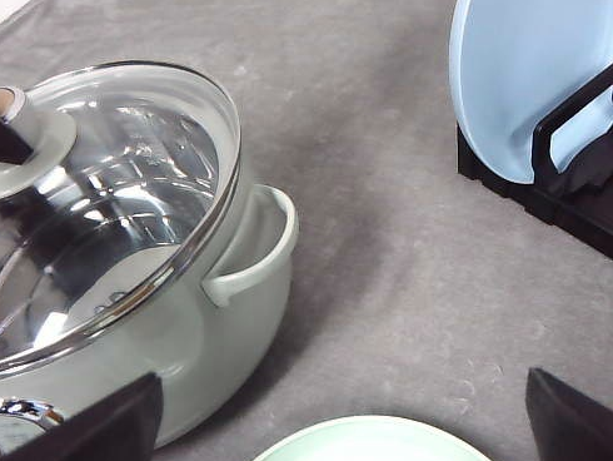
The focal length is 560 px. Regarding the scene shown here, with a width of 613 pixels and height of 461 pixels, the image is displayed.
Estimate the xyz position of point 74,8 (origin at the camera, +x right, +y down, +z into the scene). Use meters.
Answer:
(-0.325, -0.312, 0.838)

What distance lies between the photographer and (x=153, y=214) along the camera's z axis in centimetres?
45.0

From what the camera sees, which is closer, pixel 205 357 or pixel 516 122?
pixel 205 357

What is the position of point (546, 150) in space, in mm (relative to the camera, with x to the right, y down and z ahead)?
(171, -57, 397)

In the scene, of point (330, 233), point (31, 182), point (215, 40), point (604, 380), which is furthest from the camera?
point (215, 40)

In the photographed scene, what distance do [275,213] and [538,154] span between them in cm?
19.9

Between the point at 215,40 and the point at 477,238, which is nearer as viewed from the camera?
the point at 477,238

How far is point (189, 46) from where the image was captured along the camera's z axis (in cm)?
70.1

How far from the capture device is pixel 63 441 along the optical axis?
9.4 centimetres

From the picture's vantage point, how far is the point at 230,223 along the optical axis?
0.312 metres

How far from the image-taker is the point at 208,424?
376 millimetres

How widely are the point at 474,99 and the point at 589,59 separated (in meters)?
0.132

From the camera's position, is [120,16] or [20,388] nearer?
[20,388]

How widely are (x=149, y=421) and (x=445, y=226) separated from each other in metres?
0.356

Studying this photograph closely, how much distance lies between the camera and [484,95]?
38.5cm

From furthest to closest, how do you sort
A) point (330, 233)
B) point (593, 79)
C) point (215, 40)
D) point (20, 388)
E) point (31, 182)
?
1. point (215, 40)
2. point (330, 233)
3. point (593, 79)
4. point (31, 182)
5. point (20, 388)

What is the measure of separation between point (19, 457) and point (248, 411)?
299 mm

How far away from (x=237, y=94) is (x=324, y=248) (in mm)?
245

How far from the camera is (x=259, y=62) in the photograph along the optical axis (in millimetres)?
648

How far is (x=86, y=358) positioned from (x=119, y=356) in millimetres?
15

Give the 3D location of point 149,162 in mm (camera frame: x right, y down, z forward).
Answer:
(-116, -50, 432)

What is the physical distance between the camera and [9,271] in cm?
43.7

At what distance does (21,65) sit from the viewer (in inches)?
29.82
